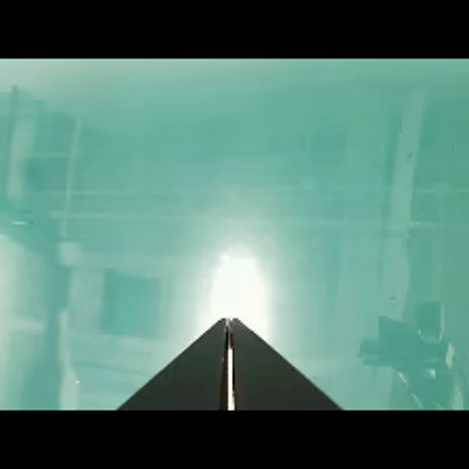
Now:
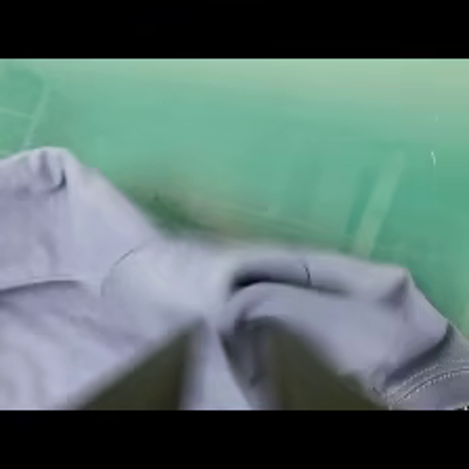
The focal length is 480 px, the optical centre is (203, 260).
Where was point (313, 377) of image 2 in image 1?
on the gripper
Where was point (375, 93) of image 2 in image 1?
out of view
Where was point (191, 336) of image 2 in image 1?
on the gripper
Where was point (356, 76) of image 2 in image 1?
out of view
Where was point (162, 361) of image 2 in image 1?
on the gripper
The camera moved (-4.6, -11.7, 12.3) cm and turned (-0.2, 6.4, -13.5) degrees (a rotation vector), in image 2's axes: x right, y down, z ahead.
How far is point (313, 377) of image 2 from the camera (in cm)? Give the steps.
In image 1: it moves with the camera, so can't triangulate
Depth ≈ 11.9 cm
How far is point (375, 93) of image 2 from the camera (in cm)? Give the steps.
In image 1: out of view, so can't triangulate
Depth ≈ 37.5 cm
